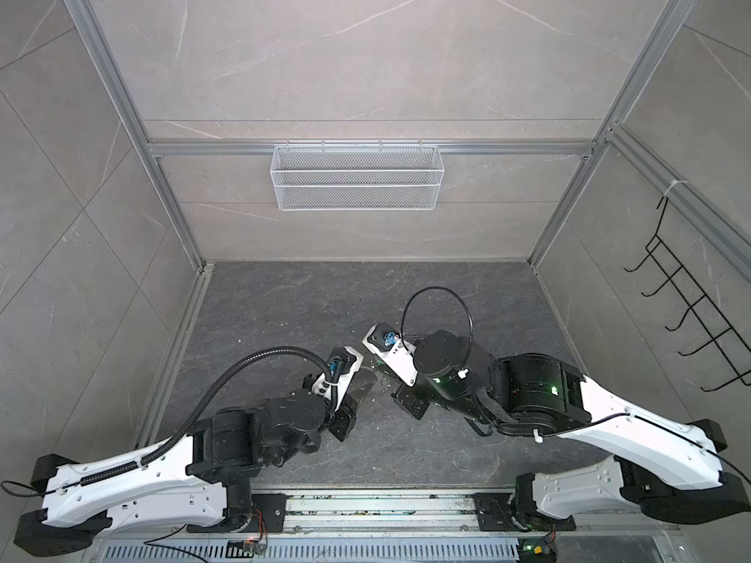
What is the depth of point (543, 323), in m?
1.084
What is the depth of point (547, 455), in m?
0.830
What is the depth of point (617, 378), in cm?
91.7
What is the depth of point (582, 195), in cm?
103.2
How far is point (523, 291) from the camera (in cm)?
115.4
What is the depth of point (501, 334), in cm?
104.9
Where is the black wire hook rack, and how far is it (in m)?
(749, 373), 0.594 m
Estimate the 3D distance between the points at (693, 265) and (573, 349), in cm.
42.6
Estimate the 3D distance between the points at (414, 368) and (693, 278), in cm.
68.6
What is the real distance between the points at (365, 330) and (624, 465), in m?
0.666
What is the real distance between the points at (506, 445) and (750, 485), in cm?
48.9
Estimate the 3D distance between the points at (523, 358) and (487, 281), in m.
0.825
